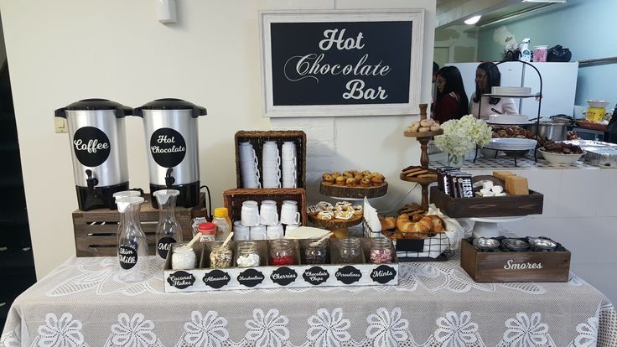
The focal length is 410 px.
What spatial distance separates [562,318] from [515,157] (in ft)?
4.66

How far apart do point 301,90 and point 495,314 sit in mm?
1072

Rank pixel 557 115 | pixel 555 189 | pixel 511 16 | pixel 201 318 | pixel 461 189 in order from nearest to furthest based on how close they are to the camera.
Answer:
1. pixel 201 318
2. pixel 461 189
3. pixel 555 189
4. pixel 557 115
5. pixel 511 16

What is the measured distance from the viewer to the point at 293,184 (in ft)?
5.00

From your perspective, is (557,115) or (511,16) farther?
(511,16)

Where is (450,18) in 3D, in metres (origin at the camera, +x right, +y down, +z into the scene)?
(1.39, -1.51, 3.98)

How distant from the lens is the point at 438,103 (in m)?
3.03

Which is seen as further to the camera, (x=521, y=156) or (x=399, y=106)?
(x=521, y=156)

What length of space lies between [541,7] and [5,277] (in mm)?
6095

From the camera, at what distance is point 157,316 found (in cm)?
103

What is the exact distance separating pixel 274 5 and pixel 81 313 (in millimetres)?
1270

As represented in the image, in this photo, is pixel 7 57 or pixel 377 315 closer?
pixel 377 315

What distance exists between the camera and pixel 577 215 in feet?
6.79

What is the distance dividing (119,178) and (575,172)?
2065 mm

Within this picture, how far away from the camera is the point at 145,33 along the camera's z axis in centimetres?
165

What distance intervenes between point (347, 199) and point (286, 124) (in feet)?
1.35

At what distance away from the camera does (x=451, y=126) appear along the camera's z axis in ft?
5.27

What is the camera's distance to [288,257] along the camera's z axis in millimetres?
1131

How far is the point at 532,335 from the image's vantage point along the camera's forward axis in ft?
3.43

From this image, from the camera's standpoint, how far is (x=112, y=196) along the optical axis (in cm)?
131

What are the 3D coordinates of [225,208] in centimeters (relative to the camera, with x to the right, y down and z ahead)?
(-28, 11, 134)

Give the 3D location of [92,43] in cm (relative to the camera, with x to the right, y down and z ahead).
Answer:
(-87, -53, 164)

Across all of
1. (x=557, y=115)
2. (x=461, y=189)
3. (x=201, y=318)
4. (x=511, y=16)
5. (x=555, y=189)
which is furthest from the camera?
(x=511, y=16)
